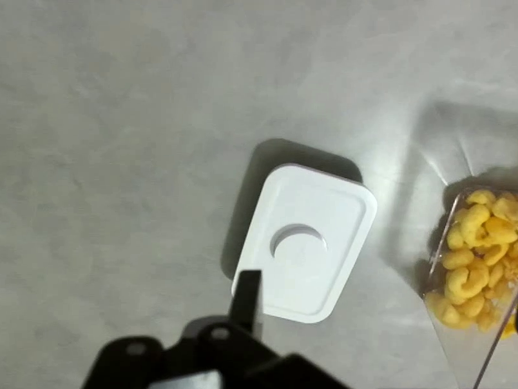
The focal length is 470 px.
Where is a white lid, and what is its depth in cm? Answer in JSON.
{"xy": [315, 211], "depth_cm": 43.0}
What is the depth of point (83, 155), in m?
0.425
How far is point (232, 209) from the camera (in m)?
0.457
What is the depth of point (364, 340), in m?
0.548
